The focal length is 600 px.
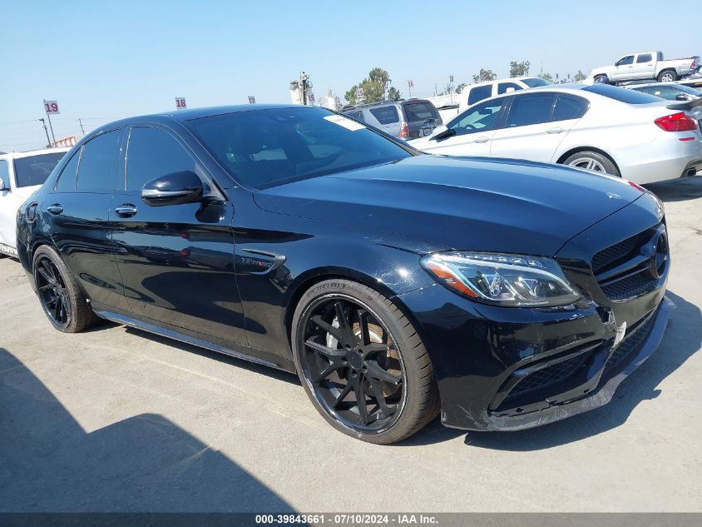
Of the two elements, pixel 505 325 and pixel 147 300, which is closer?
pixel 505 325

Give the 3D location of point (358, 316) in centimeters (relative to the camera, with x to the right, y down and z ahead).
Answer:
(4, 24, 269)

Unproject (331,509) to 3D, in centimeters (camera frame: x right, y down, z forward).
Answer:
(-8, 98, 239)

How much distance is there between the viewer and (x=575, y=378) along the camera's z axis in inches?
94.8

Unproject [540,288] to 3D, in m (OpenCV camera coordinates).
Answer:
(0.73, 0.10, 2.32)

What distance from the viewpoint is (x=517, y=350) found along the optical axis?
2.28m

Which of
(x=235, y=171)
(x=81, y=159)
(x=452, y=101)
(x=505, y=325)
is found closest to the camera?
(x=505, y=325)

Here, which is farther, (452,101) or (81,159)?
(452,101)

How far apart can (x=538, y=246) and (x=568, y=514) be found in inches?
39.4

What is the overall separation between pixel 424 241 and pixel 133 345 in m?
3.02

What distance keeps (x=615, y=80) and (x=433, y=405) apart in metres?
35.4

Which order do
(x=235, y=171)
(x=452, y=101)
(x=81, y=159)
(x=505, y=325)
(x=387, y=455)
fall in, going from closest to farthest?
1. (x=505, y=325)
2. (x=387, y=455)
3. (x=235, y=171)
4. (x=81, y=159)
5. (x=452, y=101)

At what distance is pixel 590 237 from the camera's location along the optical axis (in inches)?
98.2

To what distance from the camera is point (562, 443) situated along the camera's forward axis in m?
2.60

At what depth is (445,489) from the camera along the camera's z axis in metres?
2.41

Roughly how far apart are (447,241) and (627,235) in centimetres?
86

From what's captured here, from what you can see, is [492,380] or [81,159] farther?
[81,159]

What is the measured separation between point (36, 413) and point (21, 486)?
0.87 m

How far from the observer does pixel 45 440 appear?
3.29m

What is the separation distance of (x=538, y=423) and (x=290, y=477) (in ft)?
3.57

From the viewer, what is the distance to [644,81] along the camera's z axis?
3159 cm

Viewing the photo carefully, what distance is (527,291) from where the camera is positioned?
2315 mm

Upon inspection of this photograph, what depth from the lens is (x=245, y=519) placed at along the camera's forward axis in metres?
2.41
